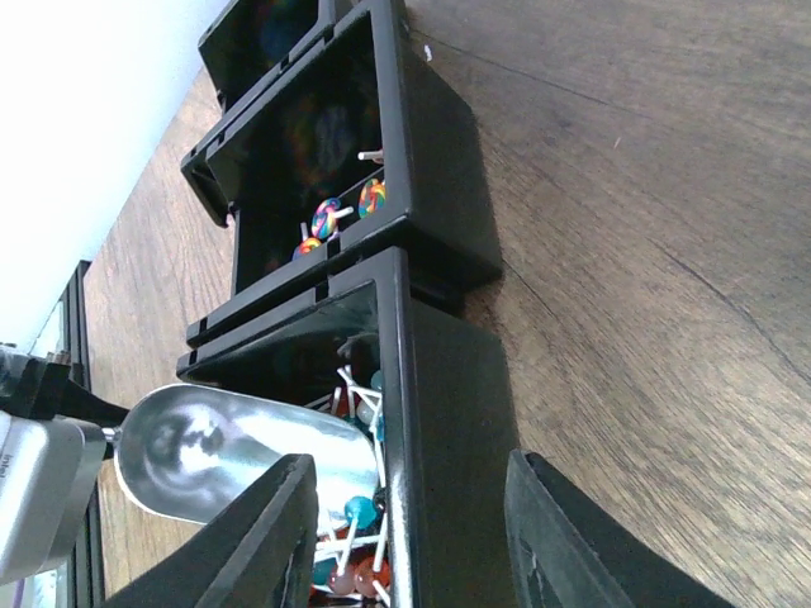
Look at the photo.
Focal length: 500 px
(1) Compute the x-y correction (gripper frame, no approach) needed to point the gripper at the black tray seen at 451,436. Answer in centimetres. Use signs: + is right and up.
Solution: +1.3, -3.0
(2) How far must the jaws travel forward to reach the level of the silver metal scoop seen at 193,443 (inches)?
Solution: 4.4
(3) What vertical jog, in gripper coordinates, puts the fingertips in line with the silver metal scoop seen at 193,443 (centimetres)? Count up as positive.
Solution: -8.9
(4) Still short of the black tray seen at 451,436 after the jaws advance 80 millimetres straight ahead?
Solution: No
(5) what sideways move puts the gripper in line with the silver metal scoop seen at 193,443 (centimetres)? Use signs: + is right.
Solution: -10.4
